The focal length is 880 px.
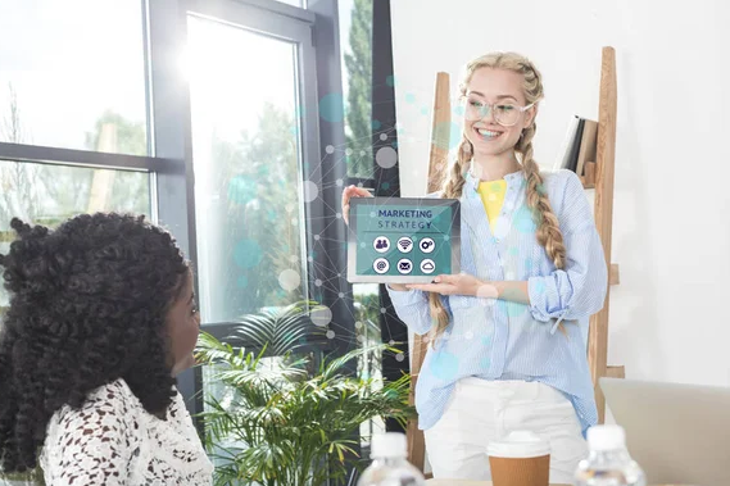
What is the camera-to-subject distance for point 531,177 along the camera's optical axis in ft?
6.94

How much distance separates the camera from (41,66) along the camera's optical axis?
3.04 m

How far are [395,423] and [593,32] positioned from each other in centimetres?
170

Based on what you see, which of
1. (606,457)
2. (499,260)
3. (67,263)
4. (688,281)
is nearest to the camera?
(606,457)

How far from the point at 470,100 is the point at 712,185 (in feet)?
3.44

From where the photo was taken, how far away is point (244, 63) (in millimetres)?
3592

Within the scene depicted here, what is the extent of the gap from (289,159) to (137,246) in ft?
7.64

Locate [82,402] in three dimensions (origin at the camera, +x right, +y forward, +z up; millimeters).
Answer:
(-405, 1257, -228)

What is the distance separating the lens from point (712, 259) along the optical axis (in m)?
2.78

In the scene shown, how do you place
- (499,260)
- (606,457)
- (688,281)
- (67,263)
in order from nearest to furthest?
(606,457) → (67,263) → (499,260) → (688,281)

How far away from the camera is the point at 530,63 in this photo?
2.17 metres

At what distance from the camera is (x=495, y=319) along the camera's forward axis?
2078mm

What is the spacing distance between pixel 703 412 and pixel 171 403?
826 millimetres

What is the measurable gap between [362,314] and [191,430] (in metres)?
2.04

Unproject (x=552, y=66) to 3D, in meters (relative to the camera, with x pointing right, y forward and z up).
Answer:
(0.69, 3.24, 0.65)

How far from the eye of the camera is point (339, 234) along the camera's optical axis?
364 centimetres

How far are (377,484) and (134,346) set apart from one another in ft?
1.67

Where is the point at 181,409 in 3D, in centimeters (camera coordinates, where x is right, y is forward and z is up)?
(-33, 159, -30)

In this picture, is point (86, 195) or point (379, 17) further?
point (379, 17)

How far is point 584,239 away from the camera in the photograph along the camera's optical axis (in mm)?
2027

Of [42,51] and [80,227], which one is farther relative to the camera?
[42,51]

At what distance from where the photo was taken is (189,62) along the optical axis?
134 inches
